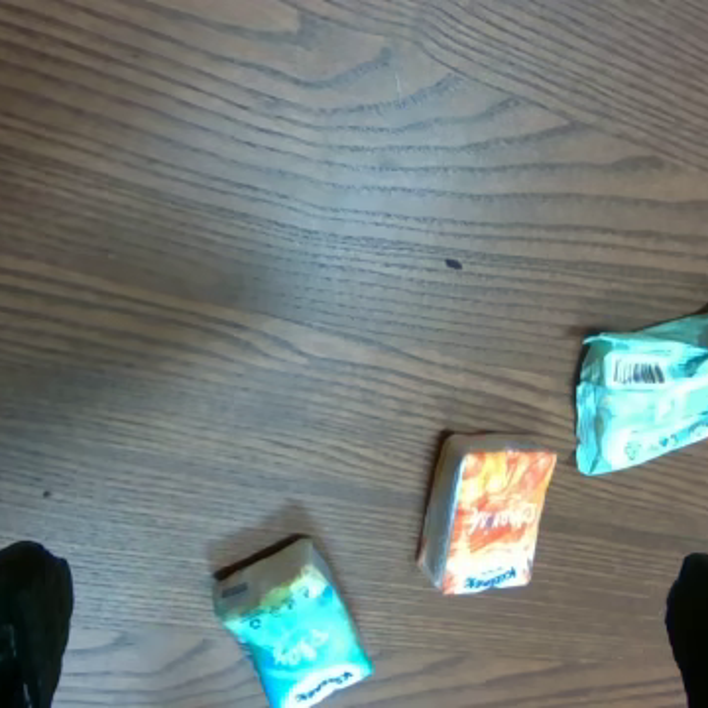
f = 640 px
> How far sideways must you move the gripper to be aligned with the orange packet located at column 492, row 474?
From here, 6.1 centimetres right.
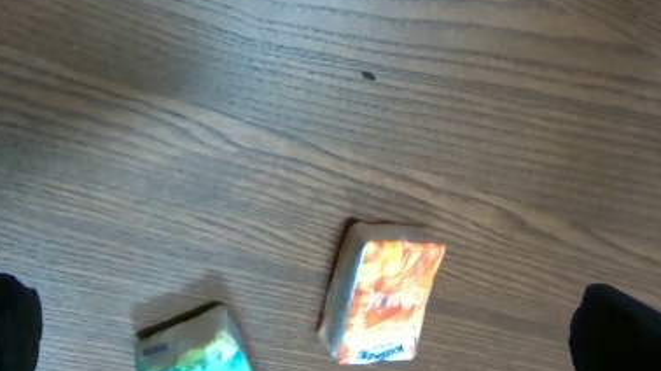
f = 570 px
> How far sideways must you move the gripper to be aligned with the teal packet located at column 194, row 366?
From here, 5.1 centimetres left.
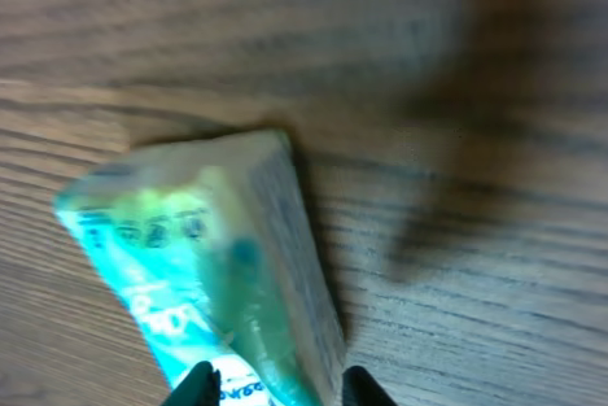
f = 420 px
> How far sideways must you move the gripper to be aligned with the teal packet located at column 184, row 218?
From here, 2.1 centimetres left.
